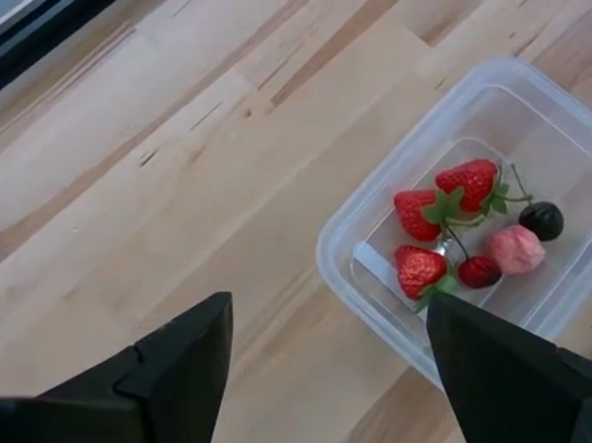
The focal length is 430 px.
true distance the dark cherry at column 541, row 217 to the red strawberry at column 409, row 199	8 centimeters.
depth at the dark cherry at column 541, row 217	26 centimeters.
